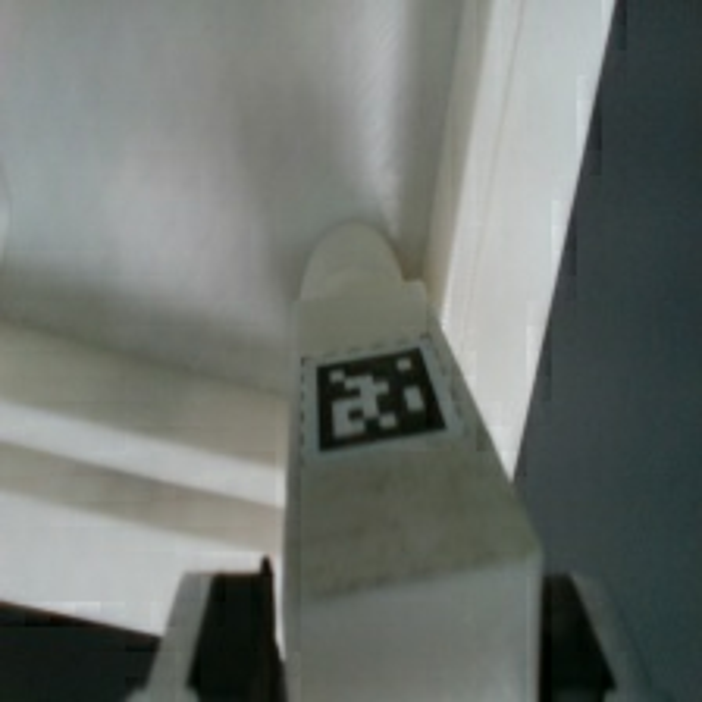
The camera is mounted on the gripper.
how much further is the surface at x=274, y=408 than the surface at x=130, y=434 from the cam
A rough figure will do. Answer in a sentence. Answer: That's about 21 mm.
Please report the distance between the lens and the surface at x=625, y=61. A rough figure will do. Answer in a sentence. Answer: The depth is 144 mm.
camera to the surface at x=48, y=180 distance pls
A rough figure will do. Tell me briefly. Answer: 140 mm.
